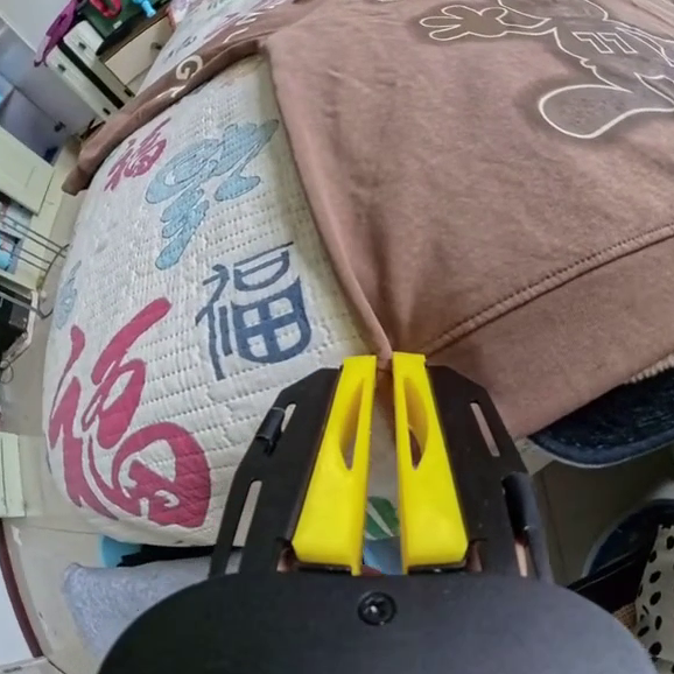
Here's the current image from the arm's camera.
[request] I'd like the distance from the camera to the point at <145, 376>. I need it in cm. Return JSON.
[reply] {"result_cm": 26.8}
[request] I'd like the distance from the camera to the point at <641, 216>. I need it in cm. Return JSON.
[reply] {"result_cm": 15.2}
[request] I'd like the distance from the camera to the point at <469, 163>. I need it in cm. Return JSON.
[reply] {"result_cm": 21.8}
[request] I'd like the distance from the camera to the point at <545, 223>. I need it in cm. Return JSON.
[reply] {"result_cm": 18.2}
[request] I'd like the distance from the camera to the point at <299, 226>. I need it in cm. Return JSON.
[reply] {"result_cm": 27.7}
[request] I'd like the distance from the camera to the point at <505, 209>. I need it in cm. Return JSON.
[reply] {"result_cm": 19.7}
